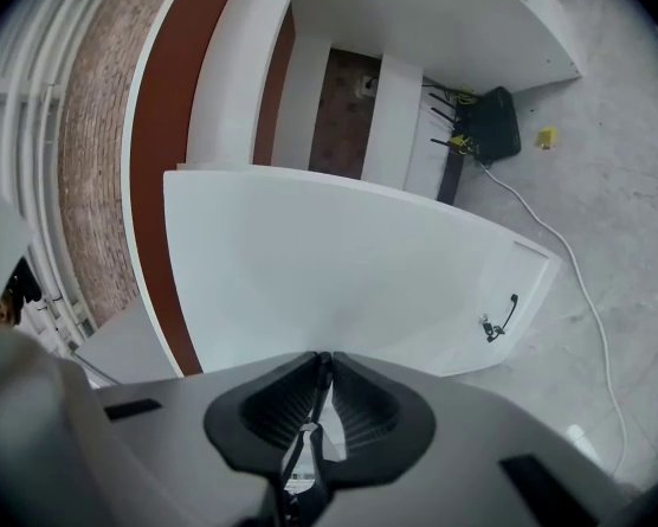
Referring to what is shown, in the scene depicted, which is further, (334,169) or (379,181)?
(334,169)

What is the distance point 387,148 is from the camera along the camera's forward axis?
0.496 metres

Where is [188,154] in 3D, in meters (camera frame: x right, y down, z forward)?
(-0.146, -0.115, 0.142)

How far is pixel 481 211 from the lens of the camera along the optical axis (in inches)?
20.05

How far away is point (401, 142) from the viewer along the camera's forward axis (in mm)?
490

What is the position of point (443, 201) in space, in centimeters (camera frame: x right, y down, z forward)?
(46.6, -25.3, 64.1)

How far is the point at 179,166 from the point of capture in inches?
5.59

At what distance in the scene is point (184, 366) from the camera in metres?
0.186

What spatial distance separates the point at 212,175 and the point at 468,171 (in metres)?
0.842

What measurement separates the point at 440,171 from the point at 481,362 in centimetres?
66.1

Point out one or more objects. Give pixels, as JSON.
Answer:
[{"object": "black box", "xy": [496, 115]}]

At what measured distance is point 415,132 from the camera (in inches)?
20.03

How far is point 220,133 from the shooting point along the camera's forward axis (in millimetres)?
137

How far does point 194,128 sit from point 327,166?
21.65 inches

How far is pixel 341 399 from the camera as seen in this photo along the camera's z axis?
0.090 m

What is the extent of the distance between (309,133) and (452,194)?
0.605 meters

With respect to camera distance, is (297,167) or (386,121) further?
(297,167)
